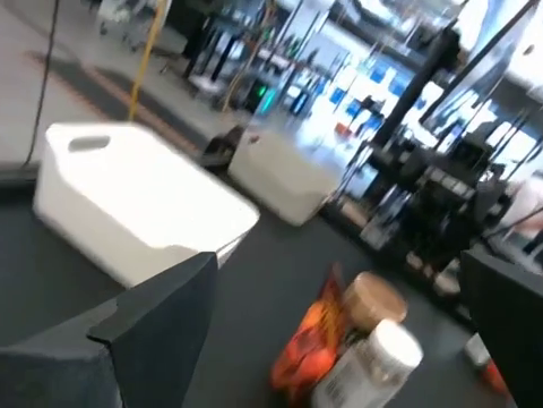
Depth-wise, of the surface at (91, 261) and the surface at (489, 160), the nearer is the surface at (91, 261).
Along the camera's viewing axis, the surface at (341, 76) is 4472 mm out.
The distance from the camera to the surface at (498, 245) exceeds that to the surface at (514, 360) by 1025 mm.
